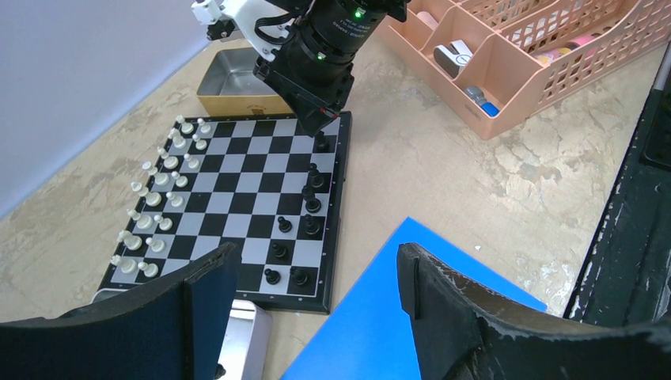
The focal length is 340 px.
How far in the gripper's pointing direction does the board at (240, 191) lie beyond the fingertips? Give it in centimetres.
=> 22.0
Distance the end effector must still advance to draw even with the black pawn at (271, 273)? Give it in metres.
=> 0.101
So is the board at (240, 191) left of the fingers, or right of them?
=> left
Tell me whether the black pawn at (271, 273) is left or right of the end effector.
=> left
